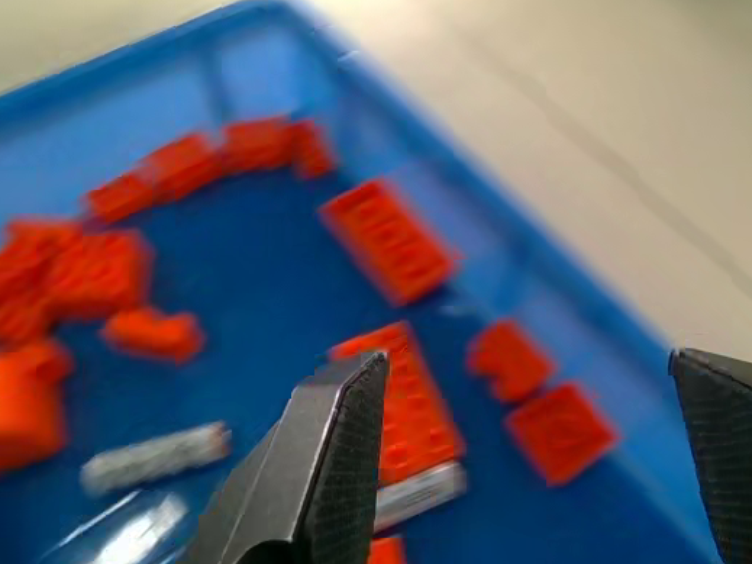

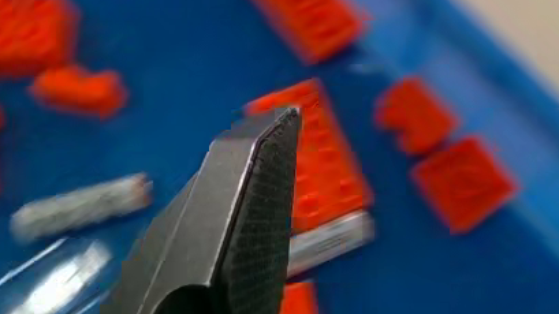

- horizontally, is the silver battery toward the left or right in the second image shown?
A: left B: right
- A
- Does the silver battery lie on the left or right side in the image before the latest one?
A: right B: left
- B
